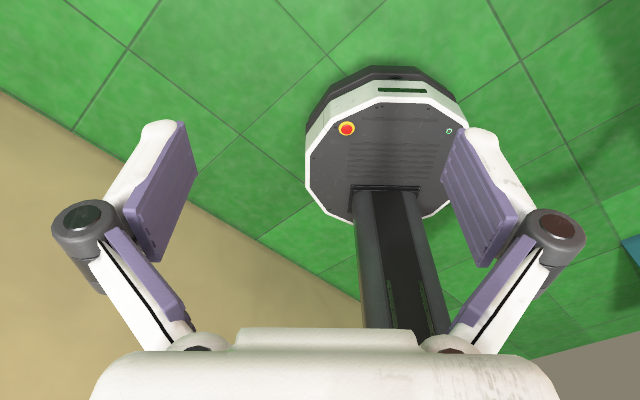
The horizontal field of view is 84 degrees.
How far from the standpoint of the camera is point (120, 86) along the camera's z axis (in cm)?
123.1

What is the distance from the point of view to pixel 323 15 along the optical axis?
107.1 cm

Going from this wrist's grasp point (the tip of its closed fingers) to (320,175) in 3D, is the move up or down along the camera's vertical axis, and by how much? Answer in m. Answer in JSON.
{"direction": "up", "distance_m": 0.062}

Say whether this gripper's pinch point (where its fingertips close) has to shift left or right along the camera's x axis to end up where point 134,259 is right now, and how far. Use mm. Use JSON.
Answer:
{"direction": "left", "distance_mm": 44}

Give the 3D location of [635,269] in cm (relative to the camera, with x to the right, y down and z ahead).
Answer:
(178.2, 39.3, 201.3)

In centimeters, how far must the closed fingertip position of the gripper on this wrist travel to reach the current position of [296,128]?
124.6

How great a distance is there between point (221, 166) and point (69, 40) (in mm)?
636

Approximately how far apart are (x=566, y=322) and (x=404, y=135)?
2.264 metres

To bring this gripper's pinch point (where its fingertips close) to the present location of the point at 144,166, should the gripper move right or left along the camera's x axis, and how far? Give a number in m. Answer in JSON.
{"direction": "left", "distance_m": 0.052}

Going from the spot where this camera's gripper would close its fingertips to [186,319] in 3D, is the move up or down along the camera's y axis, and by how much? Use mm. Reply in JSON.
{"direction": "down", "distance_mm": 46}

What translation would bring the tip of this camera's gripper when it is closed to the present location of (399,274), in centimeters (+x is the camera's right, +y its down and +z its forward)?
(21.6, 22.2, 83.5)

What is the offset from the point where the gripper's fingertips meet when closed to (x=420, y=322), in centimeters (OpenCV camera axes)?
(24.6, 31.9, 73.7)

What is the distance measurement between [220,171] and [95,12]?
669mm

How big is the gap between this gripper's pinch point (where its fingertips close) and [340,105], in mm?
957

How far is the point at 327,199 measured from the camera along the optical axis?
1259mm

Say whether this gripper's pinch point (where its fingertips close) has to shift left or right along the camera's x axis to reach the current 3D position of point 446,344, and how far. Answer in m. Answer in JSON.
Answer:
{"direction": "right", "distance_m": 0.024}

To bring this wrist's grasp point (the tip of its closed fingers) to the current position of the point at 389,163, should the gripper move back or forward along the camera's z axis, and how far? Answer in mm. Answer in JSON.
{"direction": "forward", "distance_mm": 1011}

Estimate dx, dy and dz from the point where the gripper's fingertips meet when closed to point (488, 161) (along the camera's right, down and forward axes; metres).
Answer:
(0.053, 0.007, -0.023)

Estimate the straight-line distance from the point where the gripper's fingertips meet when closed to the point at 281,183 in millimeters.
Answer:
1425

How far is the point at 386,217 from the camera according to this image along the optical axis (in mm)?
1119
